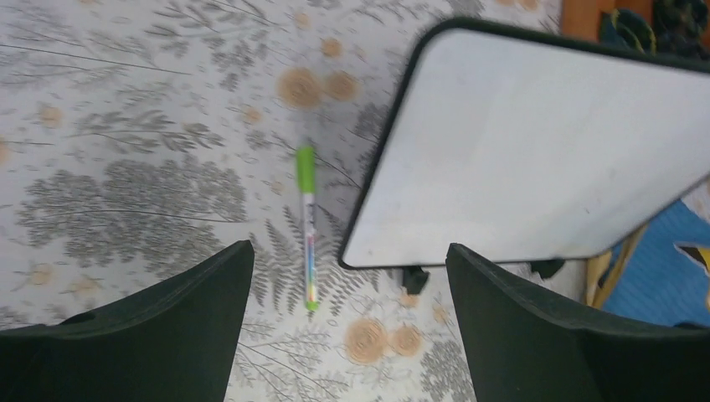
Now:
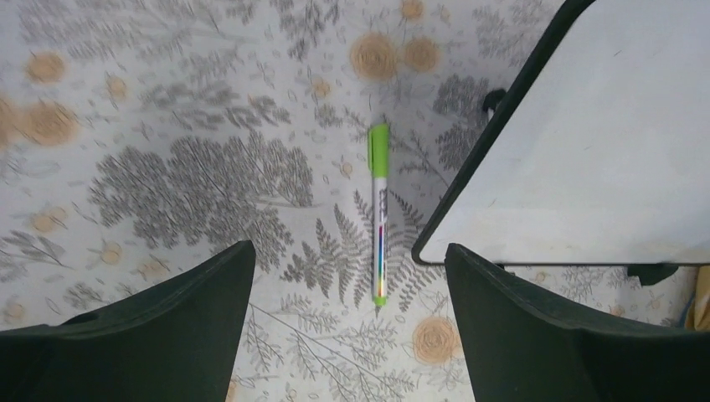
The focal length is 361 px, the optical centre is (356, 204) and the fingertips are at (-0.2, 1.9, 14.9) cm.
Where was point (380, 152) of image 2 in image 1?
[307, 171]
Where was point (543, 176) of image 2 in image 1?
[434, 184]
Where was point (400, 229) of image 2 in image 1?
[328, 239]
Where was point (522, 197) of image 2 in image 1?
[421, 204]
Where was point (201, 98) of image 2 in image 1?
[136, 125]
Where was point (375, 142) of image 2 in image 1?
[302, 162]
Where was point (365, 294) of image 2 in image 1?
[298, 301]
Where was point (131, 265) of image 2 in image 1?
[62, 285]
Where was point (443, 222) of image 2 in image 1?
[356, 232]
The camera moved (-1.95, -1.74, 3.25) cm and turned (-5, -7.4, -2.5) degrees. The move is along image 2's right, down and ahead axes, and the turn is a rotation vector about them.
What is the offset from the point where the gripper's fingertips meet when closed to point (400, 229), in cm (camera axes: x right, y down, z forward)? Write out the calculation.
Same point in image 1: (328, 239)
Lens distortion: small
Corrected for the turn = (328, 239) rotated by (5, 7.4, 2.5) degrees = (374, 207)
Shift in x = 374 - 400 = -26 px
Pixels from centre = 374 - 356 = 18 px
Depth = (focal length * move right - pixels from centre * move ahead) / shift = (361 * (-1.95) - 18 * 3.25) / (-26) = (-703.95 - 58.5) / (-26) = -762.45 / (-26) = 29.3 cm
Right of the camera = (x - centre x) * depth / focal length = (400 - 356) * 29.3 / 361 = 3.6 cm
Down from the camera = (y - centre y) * depth / focal length = (229 - 204) * 29.3 / 361 = 2.0 cm
From the fingertips = (right, down, depth) - fingertips = (3.6, 2.0, 29.3) - (-0.2, 1.9, 14.9) = (3.8, 0.1, 14.4) cm
Between the fingers? no
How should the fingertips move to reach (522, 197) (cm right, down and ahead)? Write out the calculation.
Same point in image 1: (421, 204)
Lens distortion: small
Corrected for the turn = (421, 204) rotated by (5, 7.4, 2.5) degrees = (472, 176)
Shift in x = 472 - 522 = -50 px
Pixels from centre = 472 - 356 = 116 px
Depth = (focal length * move right - pixels from centre * move ahead) / shift = (361 * (-1.95) - 116 * 3.25) / (-50) = (-703.95 - 377) / (-50) = -1080.95 / (-50) = 21.6 cm
Right of the camera = (x - centre x) * depth / focal length = (522 - 356) * 21.6 / 361 = 9.9 cm
Down from the camera = (y - centre y) * depth / focal length = (197 - 204) * 21.6 / 361 = -0.4 cm
From the fingertips = (right, down, depth) - fingertips = (9.9, -0.4, 21.6) - (-0.2, 1.9, 14.9) = (10.1, -2.3, 6.7) cm
Between the fingers? no
